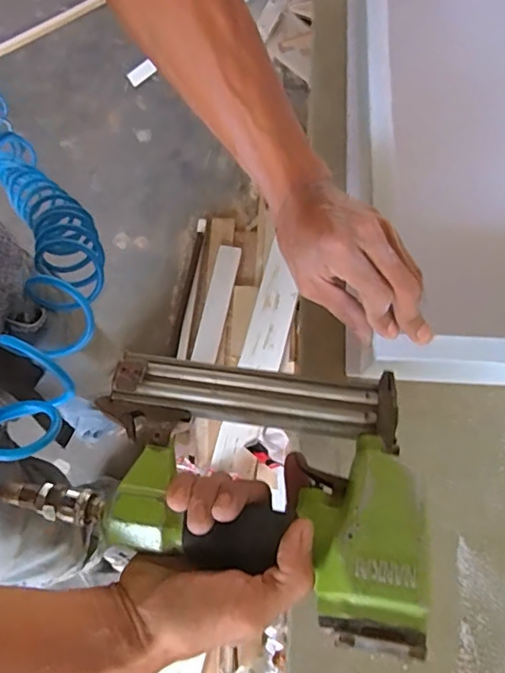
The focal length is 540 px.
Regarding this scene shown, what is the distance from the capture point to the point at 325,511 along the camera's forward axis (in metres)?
0.338

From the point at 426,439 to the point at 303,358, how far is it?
0.117 metres

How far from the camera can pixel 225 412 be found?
0.383 metres

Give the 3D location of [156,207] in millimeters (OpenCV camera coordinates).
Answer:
(-254, -340, 1395)

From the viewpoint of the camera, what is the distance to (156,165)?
4.706ft

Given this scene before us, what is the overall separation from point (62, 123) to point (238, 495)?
1.425 m

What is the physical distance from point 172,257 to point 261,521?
108.4 centimetres

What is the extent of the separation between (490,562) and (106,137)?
4.550 feet

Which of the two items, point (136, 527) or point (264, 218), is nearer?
point (136, 527)

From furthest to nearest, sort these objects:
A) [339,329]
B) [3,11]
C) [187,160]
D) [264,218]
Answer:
[3,11] > [187,160] > [264,218] > [339,329]

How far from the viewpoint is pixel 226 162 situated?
153.2 cm

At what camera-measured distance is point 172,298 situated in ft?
4.446

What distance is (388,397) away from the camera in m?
0.374

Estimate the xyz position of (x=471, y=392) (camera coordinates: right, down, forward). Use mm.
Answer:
(180, 45, 450)

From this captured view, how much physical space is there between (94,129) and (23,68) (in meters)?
0.305

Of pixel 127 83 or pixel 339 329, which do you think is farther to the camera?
pixel 127 83

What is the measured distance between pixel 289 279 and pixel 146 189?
1.597 ft

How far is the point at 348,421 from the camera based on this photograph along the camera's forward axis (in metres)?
0.371

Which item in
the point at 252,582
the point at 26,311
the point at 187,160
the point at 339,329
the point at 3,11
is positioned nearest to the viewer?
the point at 252,582

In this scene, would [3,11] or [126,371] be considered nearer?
[126,371]

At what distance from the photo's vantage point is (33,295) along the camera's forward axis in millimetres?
539

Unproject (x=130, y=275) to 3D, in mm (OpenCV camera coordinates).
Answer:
(-310, -156, 1356)

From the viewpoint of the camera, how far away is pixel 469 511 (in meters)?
0.421
